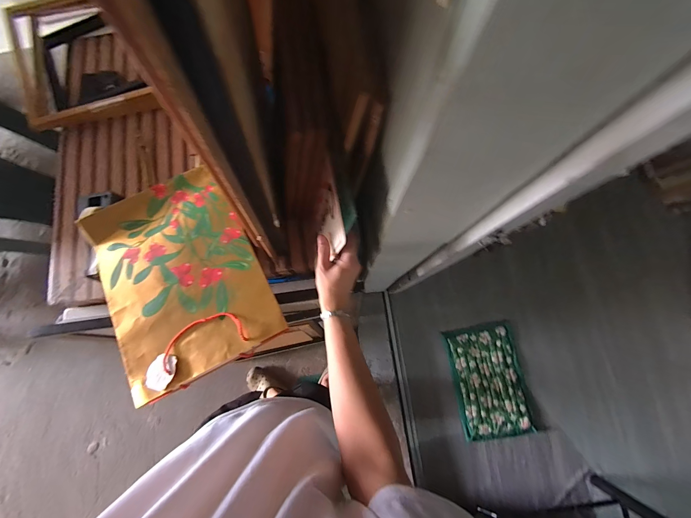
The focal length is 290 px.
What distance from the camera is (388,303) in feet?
4.641

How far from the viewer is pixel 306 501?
11.12 inches

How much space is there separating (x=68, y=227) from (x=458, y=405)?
156.9 cm

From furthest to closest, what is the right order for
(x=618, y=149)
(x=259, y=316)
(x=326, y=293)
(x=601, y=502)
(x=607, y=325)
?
(x=607, y=325)
(x=601, y=502)
(x=259, y=316)
(x=326, y=293)
(x=618, y=149)

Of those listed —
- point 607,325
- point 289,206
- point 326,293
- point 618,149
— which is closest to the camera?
point 618,149

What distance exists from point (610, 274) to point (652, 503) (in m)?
1.112

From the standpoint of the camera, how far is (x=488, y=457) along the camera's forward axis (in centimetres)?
132.2

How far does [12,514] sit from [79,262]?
57.60 inches

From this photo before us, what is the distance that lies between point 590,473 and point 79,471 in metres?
2.271

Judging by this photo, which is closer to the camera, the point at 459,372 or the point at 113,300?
the point at 113,300

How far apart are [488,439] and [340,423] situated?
1266 mm

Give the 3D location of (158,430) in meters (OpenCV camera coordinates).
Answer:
(-0.865, 0.790, 1.342)

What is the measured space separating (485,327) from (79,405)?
1.966 metres

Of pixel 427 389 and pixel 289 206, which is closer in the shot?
pixel 289 206

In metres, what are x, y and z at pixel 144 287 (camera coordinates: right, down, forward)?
(-0.406, 0.057, 0.588)

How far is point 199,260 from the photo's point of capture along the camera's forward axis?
0.597 metres

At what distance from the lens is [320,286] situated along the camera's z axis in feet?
1.647

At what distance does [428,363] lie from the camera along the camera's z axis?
1415 millimetres

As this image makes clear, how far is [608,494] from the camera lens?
1211mm

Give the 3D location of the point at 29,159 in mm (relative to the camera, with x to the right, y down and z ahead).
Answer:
(-1787, -561, 1643)

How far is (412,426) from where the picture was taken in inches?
53.29

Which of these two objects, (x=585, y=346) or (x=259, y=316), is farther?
(x=585, y=346)

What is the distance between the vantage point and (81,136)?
0.796 meters
